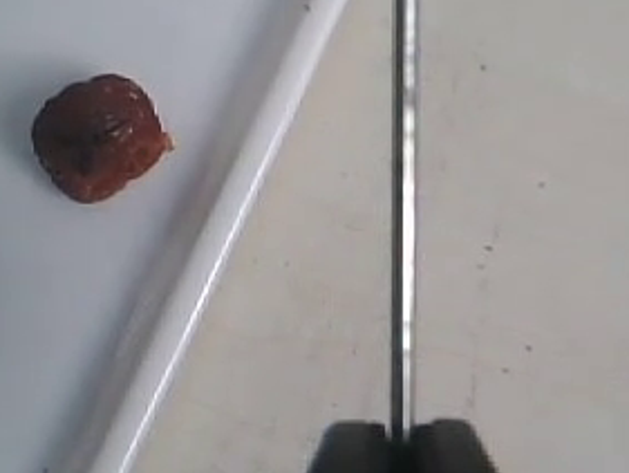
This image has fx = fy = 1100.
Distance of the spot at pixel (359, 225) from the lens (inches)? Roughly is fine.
Around 9 in.

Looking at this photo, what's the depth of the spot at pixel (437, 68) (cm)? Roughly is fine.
23 cm or so.

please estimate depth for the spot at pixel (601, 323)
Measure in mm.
Its depth is about 210 mm.

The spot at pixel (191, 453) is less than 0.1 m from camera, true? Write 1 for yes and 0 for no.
0

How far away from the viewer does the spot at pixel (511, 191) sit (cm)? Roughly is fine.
It's 22 cm away.

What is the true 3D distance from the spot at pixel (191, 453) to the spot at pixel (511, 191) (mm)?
83 mm

